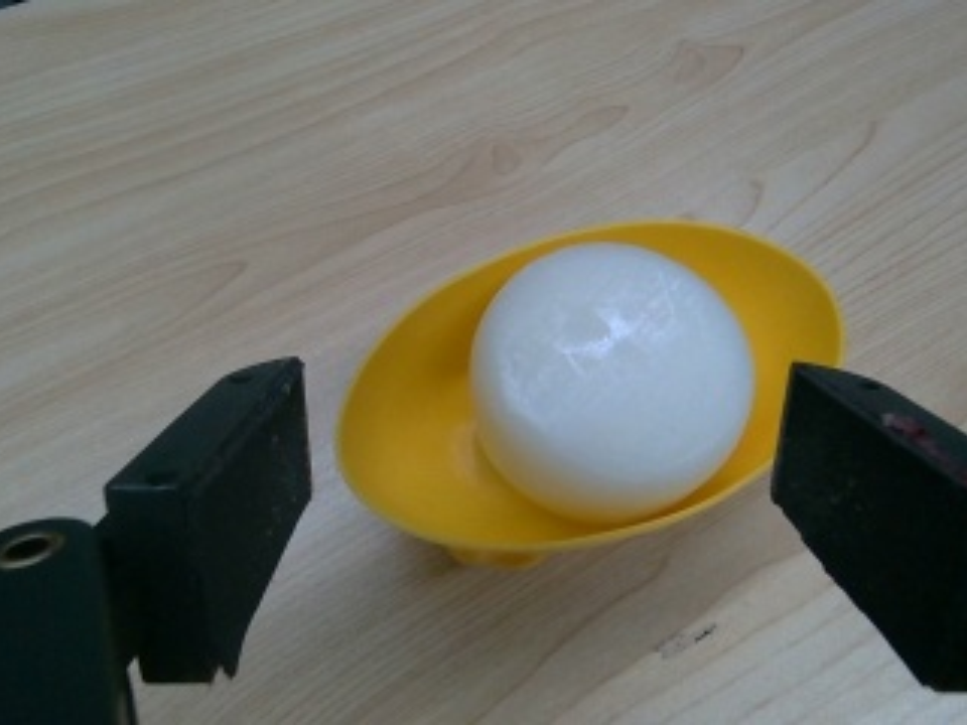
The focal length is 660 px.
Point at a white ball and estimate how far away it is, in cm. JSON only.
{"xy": [611, 376], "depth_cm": 14.2}
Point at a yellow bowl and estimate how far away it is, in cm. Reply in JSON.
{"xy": [427, 433], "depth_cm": 17.1}
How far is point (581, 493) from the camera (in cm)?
14.1
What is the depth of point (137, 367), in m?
0.211
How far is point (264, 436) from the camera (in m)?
0.083
